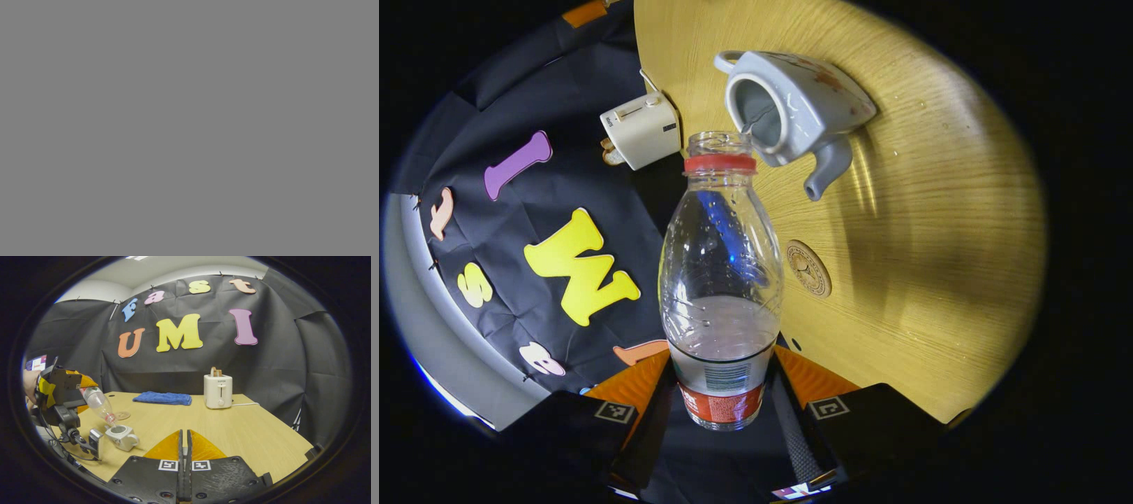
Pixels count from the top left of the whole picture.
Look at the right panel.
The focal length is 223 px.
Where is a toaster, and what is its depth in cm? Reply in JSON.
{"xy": [641, 129], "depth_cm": 33.4}
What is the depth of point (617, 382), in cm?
8.4
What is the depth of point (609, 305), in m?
0.634
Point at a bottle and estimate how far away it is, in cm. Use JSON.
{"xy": [721, 279], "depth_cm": 8.4}
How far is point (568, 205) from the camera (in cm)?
56.7
